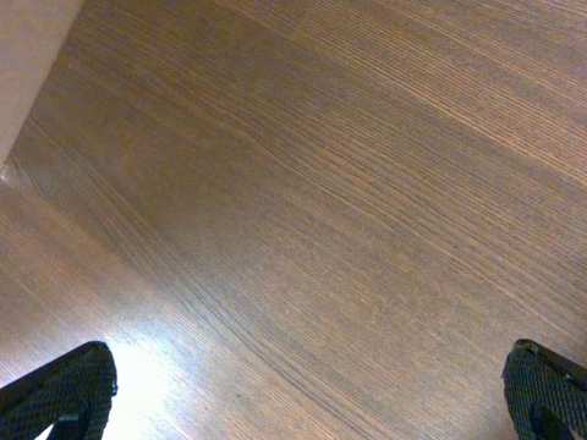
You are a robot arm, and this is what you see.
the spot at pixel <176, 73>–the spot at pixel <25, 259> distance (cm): 27.6
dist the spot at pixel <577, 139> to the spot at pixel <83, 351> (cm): 34.8
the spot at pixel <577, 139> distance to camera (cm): 29.3
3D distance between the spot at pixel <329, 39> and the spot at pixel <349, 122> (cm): 8.2
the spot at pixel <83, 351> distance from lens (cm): 8.8
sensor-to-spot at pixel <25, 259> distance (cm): 46.8
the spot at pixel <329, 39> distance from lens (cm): 36.5
